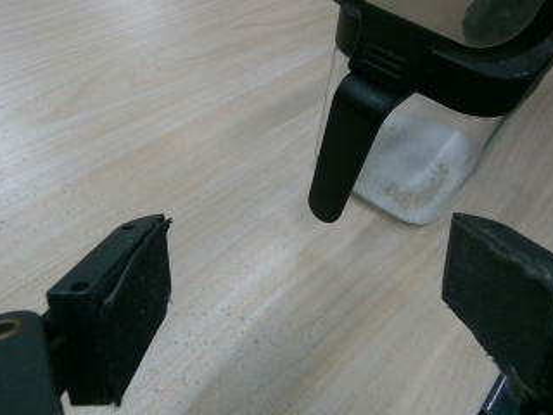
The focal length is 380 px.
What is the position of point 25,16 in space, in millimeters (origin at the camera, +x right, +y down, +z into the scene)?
(-189, -144, 281)

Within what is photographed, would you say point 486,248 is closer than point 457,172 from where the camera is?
Yes

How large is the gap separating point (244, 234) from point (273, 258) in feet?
0.059

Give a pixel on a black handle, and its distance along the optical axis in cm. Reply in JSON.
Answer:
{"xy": [339, 146], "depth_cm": 13.1}

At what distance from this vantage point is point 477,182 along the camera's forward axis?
8.03 inches

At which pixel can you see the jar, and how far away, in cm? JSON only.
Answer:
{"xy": [417, 130], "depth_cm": 14.2}

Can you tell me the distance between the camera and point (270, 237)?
170 mm

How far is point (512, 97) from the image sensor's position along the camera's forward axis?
12.3 cm

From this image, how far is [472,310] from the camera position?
3.45 inches

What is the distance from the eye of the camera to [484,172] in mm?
210

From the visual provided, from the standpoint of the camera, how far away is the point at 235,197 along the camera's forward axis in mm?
184

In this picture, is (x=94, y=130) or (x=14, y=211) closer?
(x=14, y=211)

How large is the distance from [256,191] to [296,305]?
6.3cm

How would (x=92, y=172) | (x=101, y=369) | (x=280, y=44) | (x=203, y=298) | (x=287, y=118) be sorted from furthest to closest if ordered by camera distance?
(x=280, y=44)
(x=287, y=118)
(x=92, y=172)
(x=203, y=298)
(x=101, y=369)

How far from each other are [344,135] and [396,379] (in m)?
0.089

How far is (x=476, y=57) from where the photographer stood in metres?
0.098

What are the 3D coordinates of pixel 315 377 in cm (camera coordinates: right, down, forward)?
(1.4, 6.1, 13.3)

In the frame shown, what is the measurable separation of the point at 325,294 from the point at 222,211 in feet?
0.202

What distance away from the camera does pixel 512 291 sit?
0.074m
